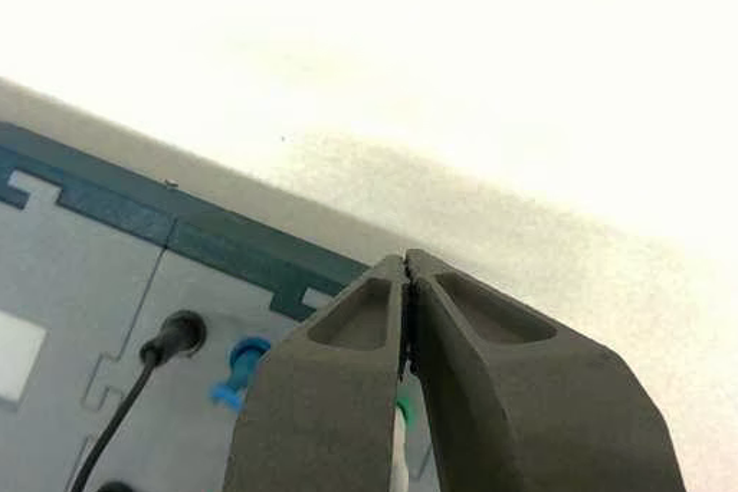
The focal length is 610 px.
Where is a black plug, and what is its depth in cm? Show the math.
Location: (181, 335)
Endpoints: (140, 354), (203, 323)
Size in the image = sqrt((203 - 140)**2 + (354 - 323)**2) = 70 px
True size ~ 2.0 cm
Distance from the camera = focal length * true size / size in the image = 610 * 2.0 / 70 = 17.4 cm
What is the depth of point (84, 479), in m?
0.19
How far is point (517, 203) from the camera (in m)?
0.28
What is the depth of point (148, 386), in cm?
19.2
